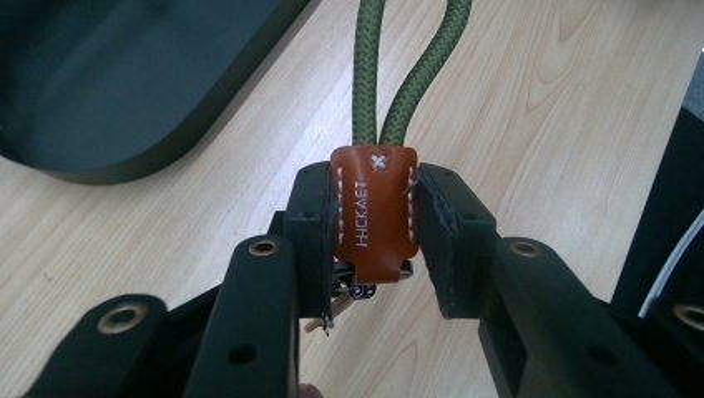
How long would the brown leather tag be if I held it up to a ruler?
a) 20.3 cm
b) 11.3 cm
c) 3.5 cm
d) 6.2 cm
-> c)
